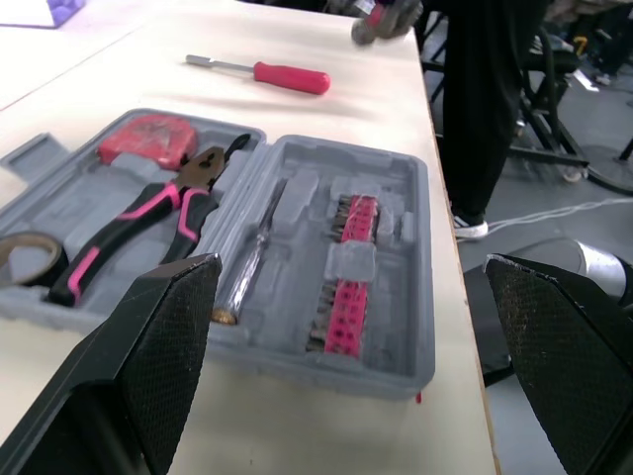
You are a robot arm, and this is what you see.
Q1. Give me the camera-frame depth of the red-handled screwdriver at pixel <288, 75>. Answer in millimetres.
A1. around 424 millimetres

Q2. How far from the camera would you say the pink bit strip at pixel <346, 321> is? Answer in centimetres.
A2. around 19.4 centimetres

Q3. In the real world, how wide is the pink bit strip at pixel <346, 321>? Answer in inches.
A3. around 0.7 inches

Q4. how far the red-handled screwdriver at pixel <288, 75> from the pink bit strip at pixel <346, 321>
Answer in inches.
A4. around 12.5 inches

